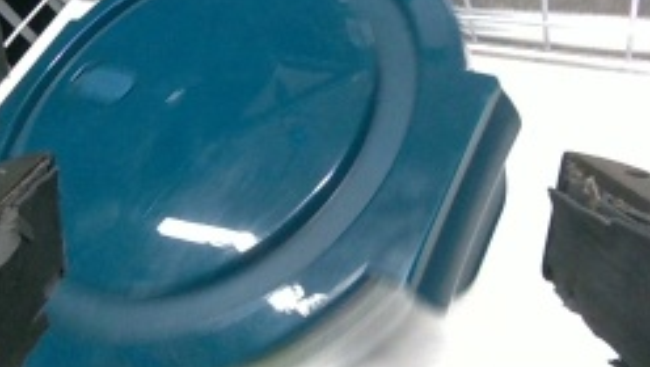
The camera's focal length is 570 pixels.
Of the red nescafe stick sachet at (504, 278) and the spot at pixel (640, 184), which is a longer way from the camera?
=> not in the image
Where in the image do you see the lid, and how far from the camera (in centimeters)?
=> (224, 148), 14.3 cm
